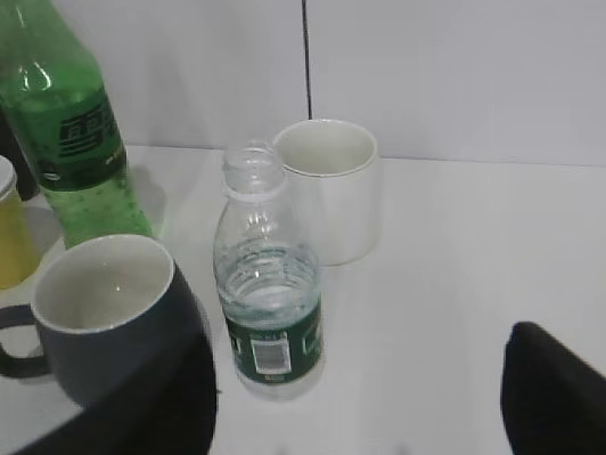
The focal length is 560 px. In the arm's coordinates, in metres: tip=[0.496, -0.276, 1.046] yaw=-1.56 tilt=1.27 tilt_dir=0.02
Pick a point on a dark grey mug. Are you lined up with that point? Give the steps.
Dark grey mug: at (112, 305)
Spot straight below the gripper: below the picture
Offset right in the picture ≈ -0.160 m
Offset up in the picture ≈ 0.172 m
Picture right, in the arm's axes = (cos(yaw), sin(yaw)) = (cos(-1.56), sin(-1.56)) = (0.011, -1.000)
Picture up, in the arm's axes = (-sin(yaw), cos(yaw)) = (1.000, 0.011)
Move = offset right × picture right + offset up × picture up = -0.160 × (0.011, -1.000) + 0.172 × (1.000, 0.011) = (0.170, 0.162) m
Target = tip + move = (0.496, -0.276) + (0.170, 0.162) = (0.666, -0.114) m
Length of the move = √(0.170² + 0.162²) = 0.235 m
Lined up (within 0.02 m)? 0.235 ≥ 0.02, so no
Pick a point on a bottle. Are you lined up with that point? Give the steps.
Bottle: at (54, 102)
Spot straight below the gripper: below the picture
Offset right in the picture ≈ -0.172 m
Offset up in the picture ≈ 0.226 m
Picture right, in the arm's axes = (cos(yaw), sin(yaw)) = (cos(-1.56), sin(-1.56)) = (0.011, -1.000)
Picture up, in the arm's axes = (-sin(yaw), cos(yaw)) = (1.000, 0.011)
Move = offset right × picture right + offset up × picture up = -0.172 × (0.011, -1.000) + 0.226 × (1.000, 0.011) = (0.224, 0.174) m
Target = tip + move = (0.496, -0.276) + (0.224, 0.174) = (0.720, -0.102) m
Length of the move = √(0.224² + 0.174²) = 0.284 m
Lined up (within 0.02 m)? 0.284 ≥ 0.02, so no
